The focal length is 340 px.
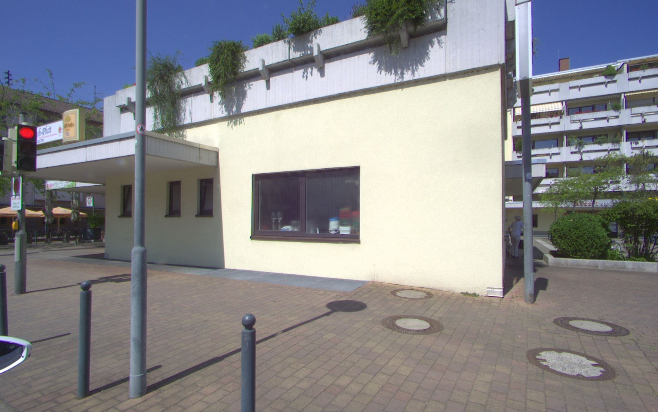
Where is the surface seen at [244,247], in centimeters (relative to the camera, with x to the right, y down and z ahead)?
(-216, 85, 854)

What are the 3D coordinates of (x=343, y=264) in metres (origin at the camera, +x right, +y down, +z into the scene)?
(0.31, 1.08, 7.17)

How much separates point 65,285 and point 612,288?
11.1 metres

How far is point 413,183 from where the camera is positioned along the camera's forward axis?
654cm

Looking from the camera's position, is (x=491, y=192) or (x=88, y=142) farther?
(x=88, y=142)

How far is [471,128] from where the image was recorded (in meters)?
6.08

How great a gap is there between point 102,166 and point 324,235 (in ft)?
22.0

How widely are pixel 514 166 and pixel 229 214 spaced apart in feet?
29.4

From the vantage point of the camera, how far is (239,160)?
8681 millimetres

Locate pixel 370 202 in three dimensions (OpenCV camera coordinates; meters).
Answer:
(0.85, -0.20, 6.96)

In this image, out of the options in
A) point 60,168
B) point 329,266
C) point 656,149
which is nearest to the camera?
point 329,266

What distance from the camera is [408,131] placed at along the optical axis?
6598 mm

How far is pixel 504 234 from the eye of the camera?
5733 millimetres

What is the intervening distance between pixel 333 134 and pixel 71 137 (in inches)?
268

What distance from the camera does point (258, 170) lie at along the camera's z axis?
837cm

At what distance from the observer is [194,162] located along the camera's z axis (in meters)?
8.35

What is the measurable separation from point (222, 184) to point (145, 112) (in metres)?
6.37

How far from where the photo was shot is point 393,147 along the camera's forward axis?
22.1 ft

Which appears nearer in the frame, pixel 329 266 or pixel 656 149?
pixel 329 266

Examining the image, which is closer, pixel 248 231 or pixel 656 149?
pixel 248 231

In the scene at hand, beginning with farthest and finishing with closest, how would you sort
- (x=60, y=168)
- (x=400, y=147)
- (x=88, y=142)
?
(x=60, y=168), (x=88, y=142), (x=400, y=147)

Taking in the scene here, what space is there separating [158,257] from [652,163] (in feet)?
125

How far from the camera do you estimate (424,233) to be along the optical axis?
21.1ft
